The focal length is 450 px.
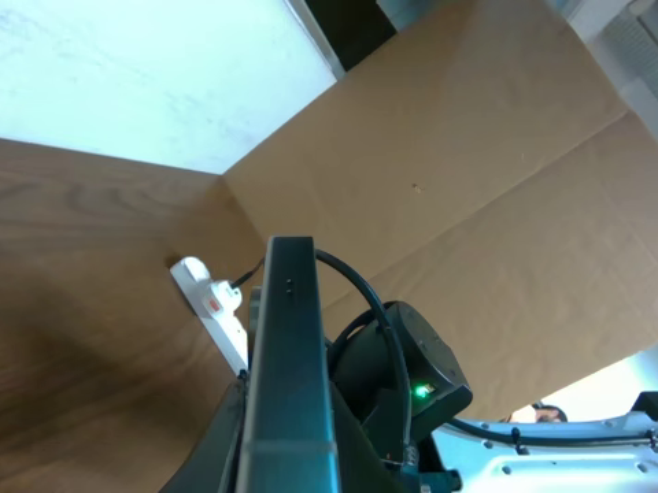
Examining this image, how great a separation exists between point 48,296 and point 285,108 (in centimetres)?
67.5

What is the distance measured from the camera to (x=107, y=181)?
0.652 metres

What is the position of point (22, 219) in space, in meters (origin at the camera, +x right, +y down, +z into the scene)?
(-0.335, -0.029, 0.460)

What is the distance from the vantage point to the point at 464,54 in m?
0.947

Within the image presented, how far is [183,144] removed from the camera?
0.824 metres

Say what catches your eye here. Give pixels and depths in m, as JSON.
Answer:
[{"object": "brown cardboard wall", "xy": [472, 178], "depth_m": 0.946}, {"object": "socket", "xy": [213, 308], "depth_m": 0.640}]

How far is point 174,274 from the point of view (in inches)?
25.96

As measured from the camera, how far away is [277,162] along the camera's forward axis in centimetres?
106.3

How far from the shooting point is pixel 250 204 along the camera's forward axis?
1.089 metres

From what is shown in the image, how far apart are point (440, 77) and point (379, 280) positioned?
45.3 cm

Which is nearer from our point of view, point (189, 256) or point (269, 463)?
point (269, 463)

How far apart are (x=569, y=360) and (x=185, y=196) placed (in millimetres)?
825

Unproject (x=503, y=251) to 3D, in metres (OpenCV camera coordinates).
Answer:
(0.354, 0.010, 0.935)

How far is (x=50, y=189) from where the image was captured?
52.8 centimetres

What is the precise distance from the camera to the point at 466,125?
0.947 m

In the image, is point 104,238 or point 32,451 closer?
point 32,451

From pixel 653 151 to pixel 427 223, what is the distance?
0.426 m

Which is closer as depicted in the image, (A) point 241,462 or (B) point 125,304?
(A) point 241,462
